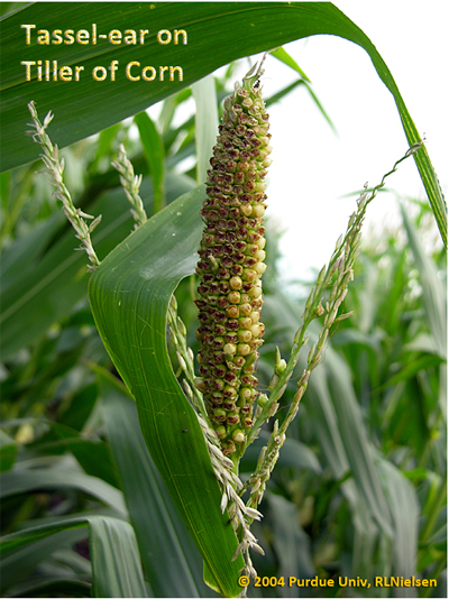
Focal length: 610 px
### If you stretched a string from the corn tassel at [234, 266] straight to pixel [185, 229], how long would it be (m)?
0.045 meters

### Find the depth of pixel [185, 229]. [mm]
262 millimeters

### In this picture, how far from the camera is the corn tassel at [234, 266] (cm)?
22.6 centimeters

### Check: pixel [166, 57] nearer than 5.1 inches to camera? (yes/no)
no

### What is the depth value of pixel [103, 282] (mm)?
228 millimeters

